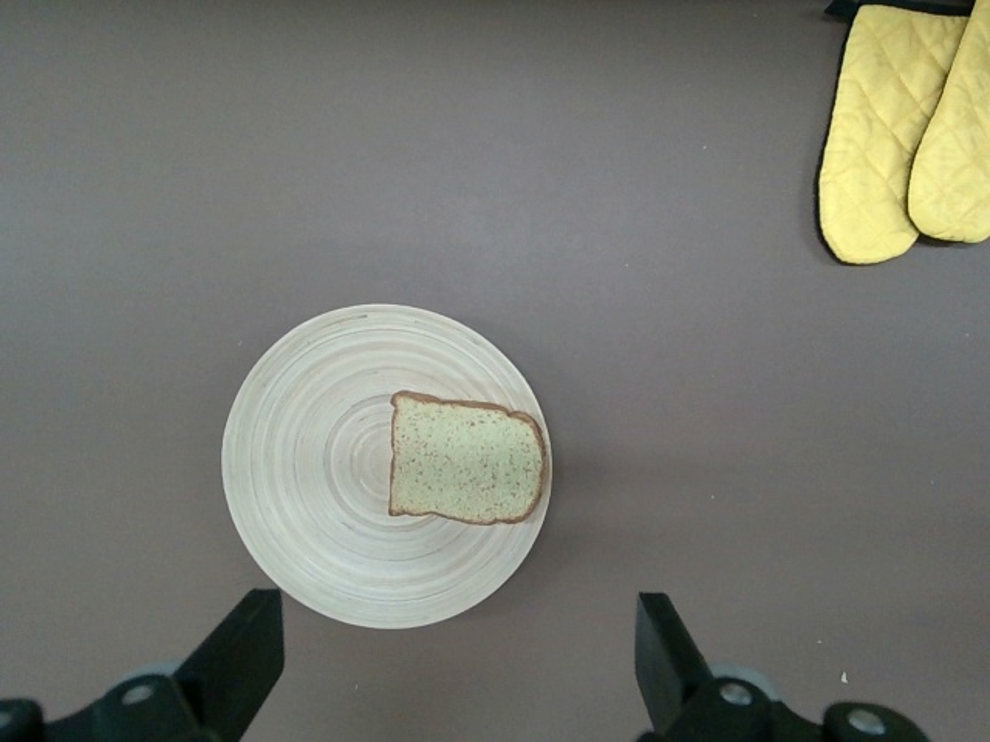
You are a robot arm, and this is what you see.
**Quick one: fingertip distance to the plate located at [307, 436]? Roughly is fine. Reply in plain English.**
The plate lies roughly 43 cm from the fingertips.

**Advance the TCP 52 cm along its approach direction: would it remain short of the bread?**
no

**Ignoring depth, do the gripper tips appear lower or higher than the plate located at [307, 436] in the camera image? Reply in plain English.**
The gripper tips are lower in the camera image.

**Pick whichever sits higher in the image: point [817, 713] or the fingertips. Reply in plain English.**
In the image, the fingertips appear higher than point [817, 713].

